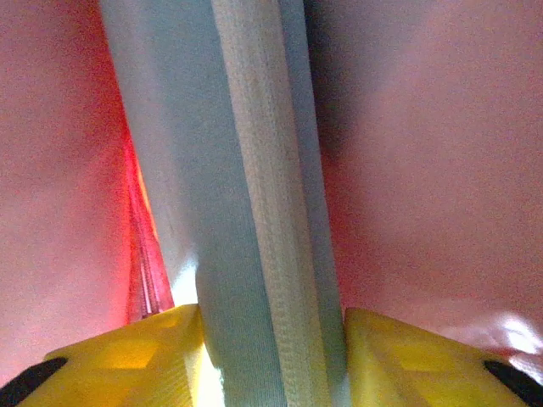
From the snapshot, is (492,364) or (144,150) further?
(144,150)

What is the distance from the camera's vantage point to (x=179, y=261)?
0.088 meters

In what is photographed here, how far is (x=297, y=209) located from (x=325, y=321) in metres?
0.030

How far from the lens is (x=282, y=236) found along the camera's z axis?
0.071m

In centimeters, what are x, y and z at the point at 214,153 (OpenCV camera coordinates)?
(-1.2, -1.1, 7.3)

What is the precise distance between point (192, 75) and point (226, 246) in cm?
3.8

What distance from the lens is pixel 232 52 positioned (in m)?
0.064

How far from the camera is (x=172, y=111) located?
0.074 meters

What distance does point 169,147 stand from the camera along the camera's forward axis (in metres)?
0.077

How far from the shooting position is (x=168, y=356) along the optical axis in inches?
2.55

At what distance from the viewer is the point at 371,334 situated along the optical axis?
0.242ft

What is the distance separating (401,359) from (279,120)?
5.6 centimetres

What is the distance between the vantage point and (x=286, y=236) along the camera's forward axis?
0.071 m

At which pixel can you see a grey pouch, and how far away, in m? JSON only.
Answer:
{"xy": [247, 170], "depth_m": 0.069}

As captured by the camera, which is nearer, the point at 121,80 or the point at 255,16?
the point at 255,16

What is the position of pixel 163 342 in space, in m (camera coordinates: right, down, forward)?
(-0.023, 0.030, 0.070)

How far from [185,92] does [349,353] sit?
2.85 inches
